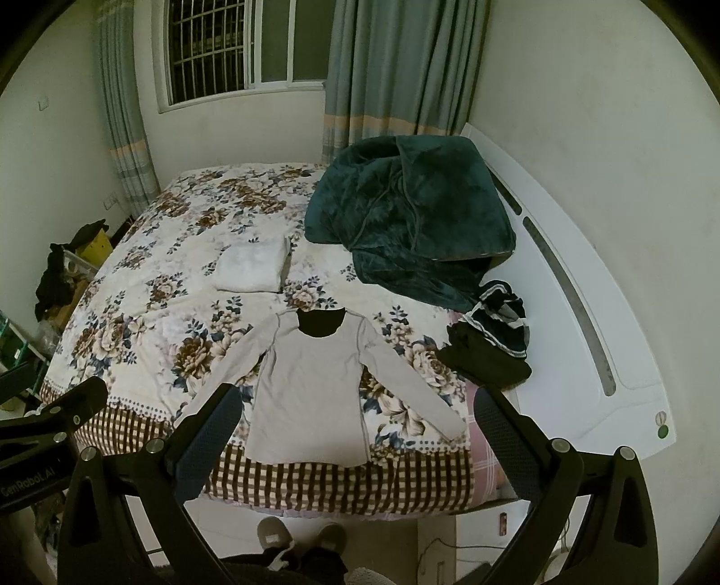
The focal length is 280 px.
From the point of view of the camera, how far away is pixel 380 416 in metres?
0.584

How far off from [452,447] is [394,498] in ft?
0.578

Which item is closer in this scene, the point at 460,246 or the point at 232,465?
the point at 232,465

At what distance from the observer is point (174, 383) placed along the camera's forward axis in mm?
571

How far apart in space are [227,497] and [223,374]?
29.5cm

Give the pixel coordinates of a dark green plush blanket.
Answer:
(409,211)

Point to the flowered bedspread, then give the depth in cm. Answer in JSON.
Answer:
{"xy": [149, 288], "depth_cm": 75.9}

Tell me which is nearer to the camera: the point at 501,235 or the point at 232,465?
the point at 232,465

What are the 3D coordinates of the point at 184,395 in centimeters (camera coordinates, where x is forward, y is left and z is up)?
(55.8, 42.7, -22.3)

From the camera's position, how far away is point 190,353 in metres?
0.631

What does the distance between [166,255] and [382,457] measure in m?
1.001

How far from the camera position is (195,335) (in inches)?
26.30

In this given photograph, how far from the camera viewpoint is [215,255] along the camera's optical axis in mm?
883

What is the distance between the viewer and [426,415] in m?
0.593

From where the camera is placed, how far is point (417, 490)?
0.481m

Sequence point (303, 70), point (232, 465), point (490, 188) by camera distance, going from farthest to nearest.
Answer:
point (303, 70)
point (490, 188)
point (232, 465)

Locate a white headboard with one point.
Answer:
(585, 315)

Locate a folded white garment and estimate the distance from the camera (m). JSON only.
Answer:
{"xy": [252, 266], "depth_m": 0.832}

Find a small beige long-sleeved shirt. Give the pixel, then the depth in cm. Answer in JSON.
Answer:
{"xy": [311, 386], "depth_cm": 61.2}

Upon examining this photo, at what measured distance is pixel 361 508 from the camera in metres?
0.454

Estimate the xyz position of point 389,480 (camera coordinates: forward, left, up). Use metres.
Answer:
(0.494, -0.065, -0.369)

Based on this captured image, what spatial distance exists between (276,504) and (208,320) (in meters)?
0.518
